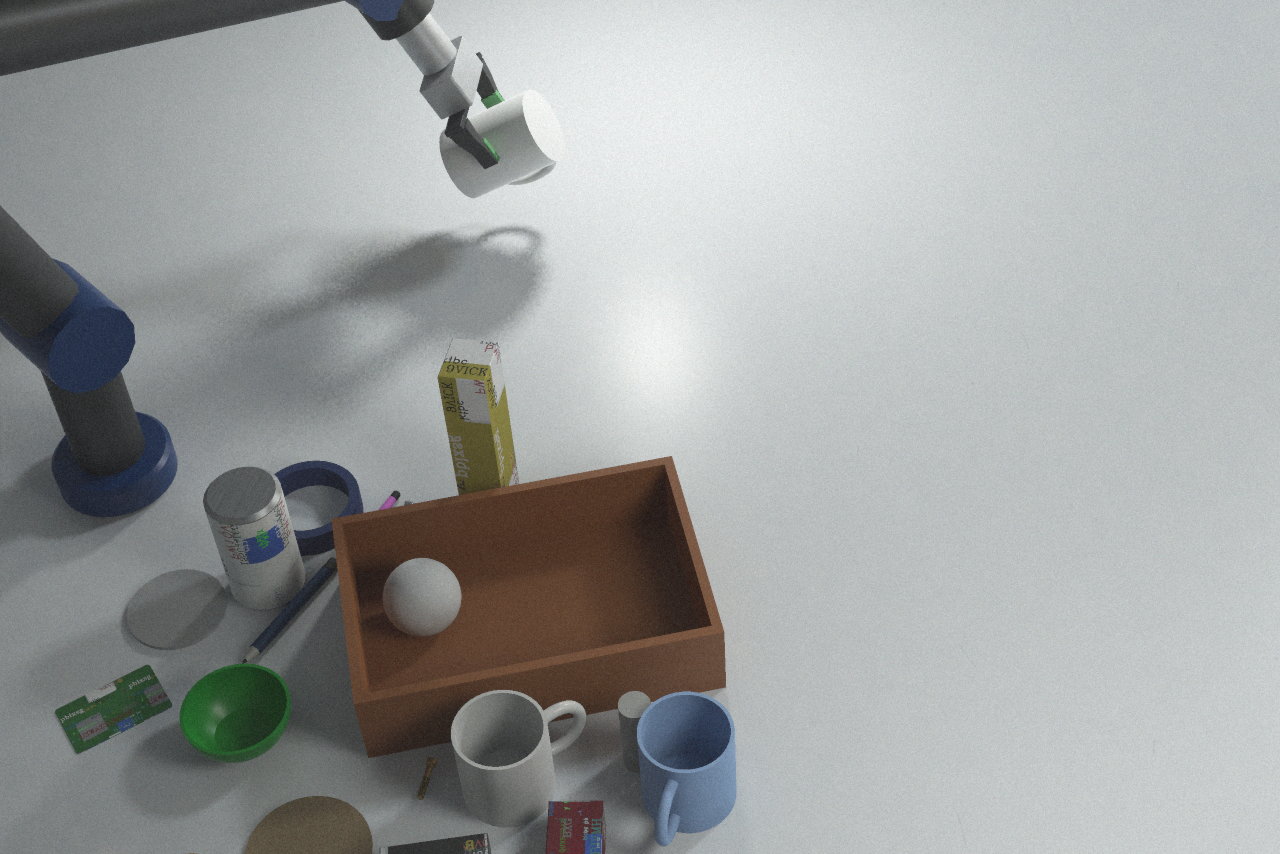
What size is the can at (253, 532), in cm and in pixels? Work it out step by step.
Actual span ≈ 13.0 cm
Endpoints: (233, 469), (277, 606)
Span in the image = √((277 − 233)² + (606 − 469)²) = 144 px
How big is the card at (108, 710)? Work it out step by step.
Actual span ≈ 8.6 cm
Endpoints: (65, 732), (161, 685)
Span in the image = √((161 − 65)² + (732 − 685)²) = 107 px
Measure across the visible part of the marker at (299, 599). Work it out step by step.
Actual span ≈ 12.4 cm
Endpoints: (242, 663), (335, 561)
Span in the image = √((335 − 242)² + (663 − 561)²) = 138 px
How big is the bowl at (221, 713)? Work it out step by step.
Actual span ≈ 8.9 cm
Endpoints: (180, 713), (290, 713)
Span in the image = 290 − 180 = 110 px
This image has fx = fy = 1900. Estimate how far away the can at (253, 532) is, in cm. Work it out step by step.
Distance from the camera = focal length × actual span ÷ span in the image = 1900 × 13.0 ÷ 144 = 171.5 cm
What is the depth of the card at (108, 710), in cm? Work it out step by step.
Distance from the camera = focal length × actual span ÷ span in the image = 1900 × 8.6 ÷ 107 = 152.7 cm
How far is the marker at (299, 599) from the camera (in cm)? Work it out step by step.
Distance from the camera = focal length × actual span ÷ span in the image = 1900 × 12.4 ÷ 138 = 170.7 cm
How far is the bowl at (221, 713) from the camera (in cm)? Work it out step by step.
Distance from the camera = focal length × actual span ÷ span in the image = 1900 × 8.9 ÷ 110 = 153.7 cm
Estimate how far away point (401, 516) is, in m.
1.642
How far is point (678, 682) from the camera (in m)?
1.567
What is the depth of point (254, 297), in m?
1.958
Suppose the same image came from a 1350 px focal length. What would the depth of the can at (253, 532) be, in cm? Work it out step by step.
Distance from the camera = focal length × actual span ÷ span in the image = 1350 × 13.0 ÷ 144 = 121.9 cm
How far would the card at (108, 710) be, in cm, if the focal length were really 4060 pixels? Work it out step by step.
Distance from the camera = focal length × actual span ÷ span in the image = 4060 × 8.6 ÷ 107 = 326.3 cm
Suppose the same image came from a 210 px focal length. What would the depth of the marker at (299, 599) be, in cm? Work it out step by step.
Distance from the camera = focal length × actual span ÷ span in the image = 210 × 12.4 ÷ 138 = 18.9 cm
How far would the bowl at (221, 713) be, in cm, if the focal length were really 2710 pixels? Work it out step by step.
Distance from the camera = focal length × actual span ÷ span in the image = 2710 × 8.9 ÷ 110 = 219.3 cm
